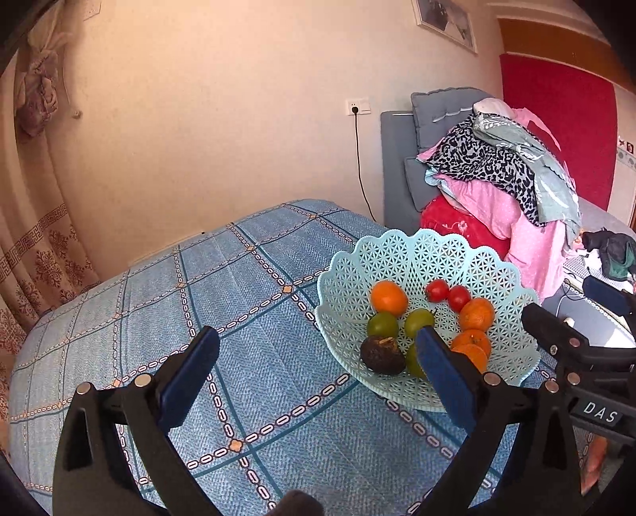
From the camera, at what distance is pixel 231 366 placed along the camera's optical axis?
22.1cm

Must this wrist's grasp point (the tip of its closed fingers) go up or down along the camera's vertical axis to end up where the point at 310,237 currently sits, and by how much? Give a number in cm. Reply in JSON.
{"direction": "up", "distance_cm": 7.1}

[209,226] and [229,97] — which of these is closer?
[229,97]

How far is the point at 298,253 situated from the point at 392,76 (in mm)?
1507

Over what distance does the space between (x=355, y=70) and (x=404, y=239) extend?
1302 mm

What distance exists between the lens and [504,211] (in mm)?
868

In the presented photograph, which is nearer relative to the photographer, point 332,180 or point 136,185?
point 136,185

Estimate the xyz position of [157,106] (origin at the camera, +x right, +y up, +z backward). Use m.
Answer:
(-0.645, 0.631, -0.696)

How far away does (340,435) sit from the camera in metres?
0.156

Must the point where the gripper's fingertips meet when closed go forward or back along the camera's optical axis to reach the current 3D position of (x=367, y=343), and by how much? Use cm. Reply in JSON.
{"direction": "forward", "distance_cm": 4.8}

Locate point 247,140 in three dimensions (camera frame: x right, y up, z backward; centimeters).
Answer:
(-30.7, 54.2, -98.3)

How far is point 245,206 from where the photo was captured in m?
1.123

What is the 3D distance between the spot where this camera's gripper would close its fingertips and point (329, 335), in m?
0.051

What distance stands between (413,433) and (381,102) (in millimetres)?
1574

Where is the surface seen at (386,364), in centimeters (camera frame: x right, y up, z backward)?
(5.4, -8.0, -16.9)

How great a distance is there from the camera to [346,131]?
1213mm

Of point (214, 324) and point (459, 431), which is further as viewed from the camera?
point (214, 324)

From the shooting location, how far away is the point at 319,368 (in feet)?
0.689

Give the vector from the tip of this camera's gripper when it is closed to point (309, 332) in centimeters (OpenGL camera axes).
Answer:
(-0.5, -4.0, -11.5)

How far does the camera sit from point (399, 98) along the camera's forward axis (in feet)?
4.148

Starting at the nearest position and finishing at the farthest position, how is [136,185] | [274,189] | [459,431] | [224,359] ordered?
[459,431] < [224,359] < [136,185] < [274,189]

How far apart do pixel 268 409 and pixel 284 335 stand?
8.2 centimetres

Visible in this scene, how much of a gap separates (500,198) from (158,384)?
1264mm

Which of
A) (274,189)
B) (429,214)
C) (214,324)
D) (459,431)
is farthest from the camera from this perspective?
(429,214)

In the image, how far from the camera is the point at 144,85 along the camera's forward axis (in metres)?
0.616

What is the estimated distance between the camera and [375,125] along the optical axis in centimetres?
128.2

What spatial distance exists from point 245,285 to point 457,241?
27.5 centimetres
